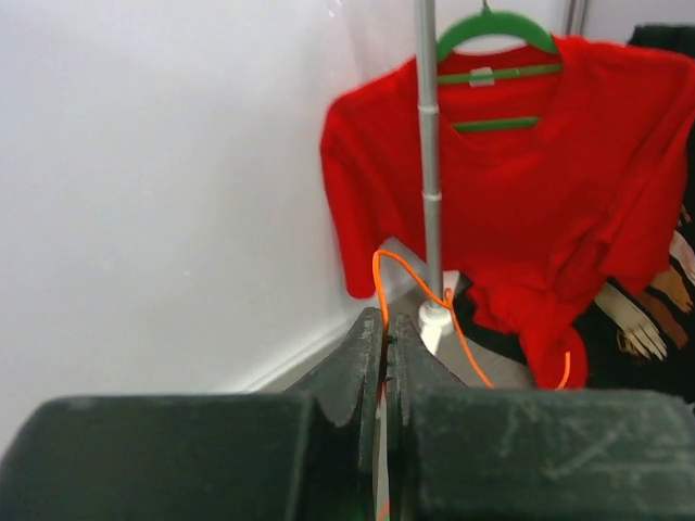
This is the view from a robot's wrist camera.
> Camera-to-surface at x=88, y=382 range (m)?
0.568 meters
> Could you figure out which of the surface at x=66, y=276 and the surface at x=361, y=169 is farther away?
the surface at x=361, y=169
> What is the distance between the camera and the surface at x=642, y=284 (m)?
0.569 meters
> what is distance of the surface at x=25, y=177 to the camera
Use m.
0.434 meters
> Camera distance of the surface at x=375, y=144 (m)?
0.576 meters
